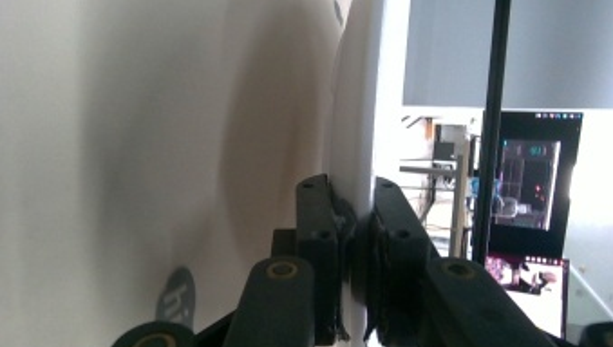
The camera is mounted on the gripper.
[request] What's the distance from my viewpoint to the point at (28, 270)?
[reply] 0.079 m.
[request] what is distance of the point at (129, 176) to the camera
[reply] 0.101 m.
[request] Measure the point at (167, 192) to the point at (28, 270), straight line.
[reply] 0.041 m.
